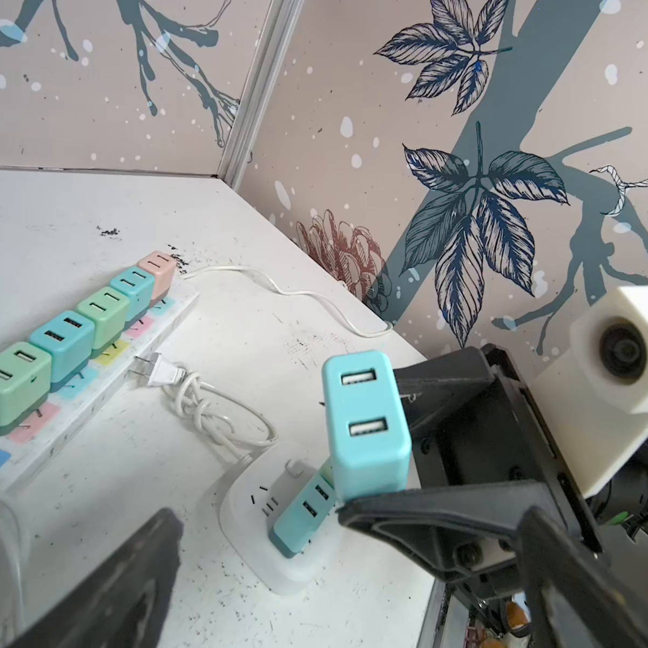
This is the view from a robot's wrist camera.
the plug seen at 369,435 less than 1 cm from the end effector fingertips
no
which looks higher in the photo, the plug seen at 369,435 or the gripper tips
the plug seen at 369,435
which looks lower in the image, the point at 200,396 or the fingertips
the fingertips
